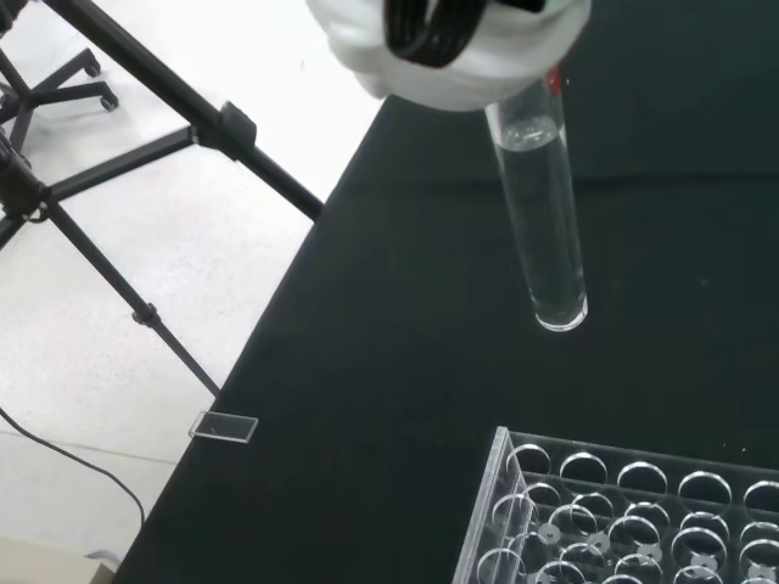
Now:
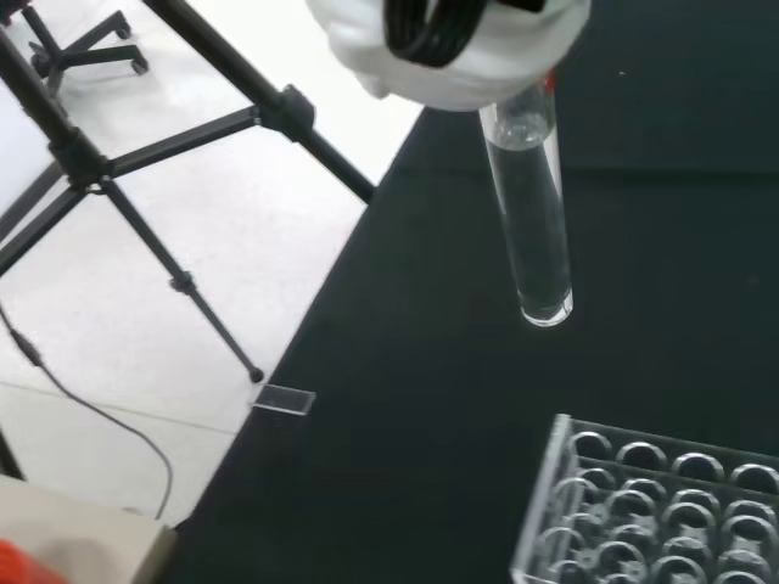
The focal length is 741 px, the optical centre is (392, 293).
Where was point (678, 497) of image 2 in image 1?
[627, 511]
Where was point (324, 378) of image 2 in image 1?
[267, 403]
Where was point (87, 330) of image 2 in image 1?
[55, 369]
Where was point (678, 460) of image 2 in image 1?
[622, 471]
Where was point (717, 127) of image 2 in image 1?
[664, 132]
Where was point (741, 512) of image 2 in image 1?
[692, 524]
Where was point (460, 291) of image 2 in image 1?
[408, 307]
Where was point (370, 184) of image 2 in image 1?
[317, 199]
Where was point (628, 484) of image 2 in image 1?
[576, 500]
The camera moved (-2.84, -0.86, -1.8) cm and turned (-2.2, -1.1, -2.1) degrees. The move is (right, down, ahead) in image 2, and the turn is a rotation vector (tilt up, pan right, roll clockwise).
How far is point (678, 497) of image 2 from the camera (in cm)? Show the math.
Match in image 1: (627, 511)
Lens distortion: small
Without the rotation = (627, 511) rotated by (2.2, 1.1, 2.1) degrees = (633, 490)
Disparity in x = 633 - 678 = -45 px
Pixels from centre = 633 - 392 = 241 px
Depth = (focal length · move right - pixels from centre · move ahead) / disparity = (741 · (-2.84) - 241 · (-1.8)) / (-45) = (-2104.44 - (-433.8)) / (-45) = -1670.64 / (-45) = 37.1 cm
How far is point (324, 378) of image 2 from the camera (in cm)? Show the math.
Match in image 1: (267, 403)
Lens distortion: small
Without the rotation = (267, 403) rotated by (2.2, 1.1, 2.1) degrees = (279, 369)
Disparity in x = 279 - 324 = -45 px
Pixels from centre = 279 - 392 = -113 px
Depth = (focal length · move right - pixels from centre · move ahead) / disparity = (741 · (-2.84) - (-113) · (-1.8)) / (-45) = (-2104.44 - 203.4) / (-45) = -2307.84 / (-45) = 51.3 cm
